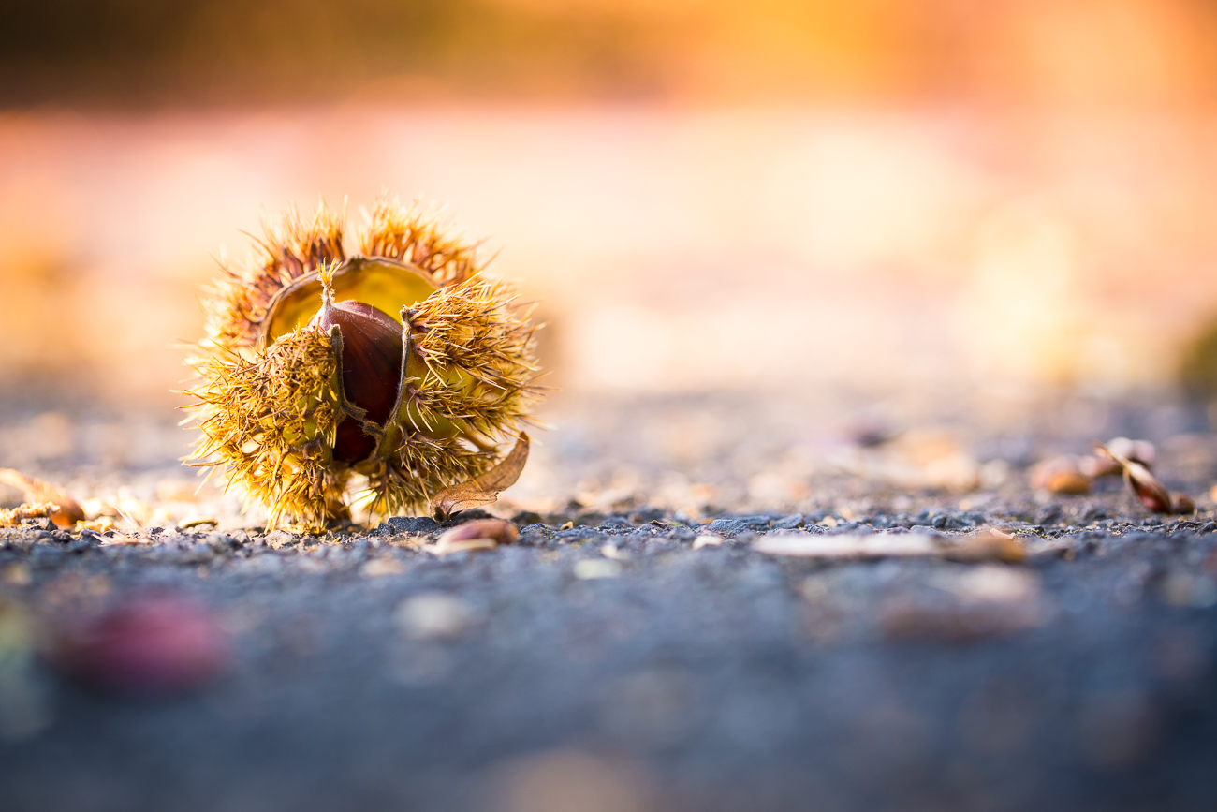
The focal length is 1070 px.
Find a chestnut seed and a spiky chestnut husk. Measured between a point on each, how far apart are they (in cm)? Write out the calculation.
Chestnut seed: pixel (364, 369), depth ≈ 18.4 cm
Spiky chestnut husk: pixel (344, 377), depth ≈ 18.3 cm
Difference in the image plane ≈ 0.4 cm
Depth difference = 18.4 − 18.3 = 0.1 cm
Distance = √(difference in the image plane² + depth difference²) = √(0.4² + 0.1²) = 0.4 cm
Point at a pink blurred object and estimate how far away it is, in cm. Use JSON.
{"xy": [145, 648], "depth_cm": 13.4}
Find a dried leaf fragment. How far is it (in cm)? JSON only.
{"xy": [483, 483], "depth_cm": 19.7}
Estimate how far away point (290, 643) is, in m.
0.141
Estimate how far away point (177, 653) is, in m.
0.135
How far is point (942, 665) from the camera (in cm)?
13.4
